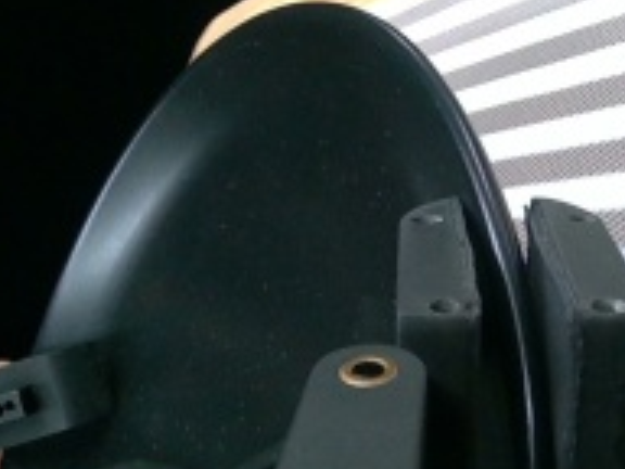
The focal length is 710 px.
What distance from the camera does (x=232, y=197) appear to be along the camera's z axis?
21.4 centimetres

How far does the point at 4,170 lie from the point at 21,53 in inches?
7.43

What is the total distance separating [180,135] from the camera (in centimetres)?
23.1

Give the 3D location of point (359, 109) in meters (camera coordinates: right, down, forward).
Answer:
(0.012, -0.030, 0.169)

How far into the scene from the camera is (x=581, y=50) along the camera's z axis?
22.0 centimetres

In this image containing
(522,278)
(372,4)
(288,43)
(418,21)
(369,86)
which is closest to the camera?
(522,278)

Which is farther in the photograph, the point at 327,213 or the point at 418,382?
the point at 327,213

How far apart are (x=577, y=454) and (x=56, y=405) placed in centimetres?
18.0

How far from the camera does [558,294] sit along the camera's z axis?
78 mm

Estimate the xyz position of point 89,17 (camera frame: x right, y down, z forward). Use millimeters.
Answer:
(-355, -354, 1223)

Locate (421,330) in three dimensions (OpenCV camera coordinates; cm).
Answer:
(1.2, 1.0, 7.5)

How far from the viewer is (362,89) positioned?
6.62 inches

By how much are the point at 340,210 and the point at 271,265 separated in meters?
0.031

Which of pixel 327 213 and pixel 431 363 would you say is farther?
pixel 327 213

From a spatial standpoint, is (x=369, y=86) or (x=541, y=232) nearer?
(x=541, y=232)

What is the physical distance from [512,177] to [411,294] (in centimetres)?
16.1

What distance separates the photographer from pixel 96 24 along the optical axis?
1.231 meters

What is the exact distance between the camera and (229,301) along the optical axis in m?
0.209

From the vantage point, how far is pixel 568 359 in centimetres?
7.4

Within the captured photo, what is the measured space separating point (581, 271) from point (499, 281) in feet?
0.042

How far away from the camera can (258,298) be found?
19.8 centimetres

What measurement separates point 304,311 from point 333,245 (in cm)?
1.9

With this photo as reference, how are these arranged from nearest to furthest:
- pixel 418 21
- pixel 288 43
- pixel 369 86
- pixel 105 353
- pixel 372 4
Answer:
pixel 369 86, pixel 288 43, pixel 105 353, pixel 418 21, pixel 372 4
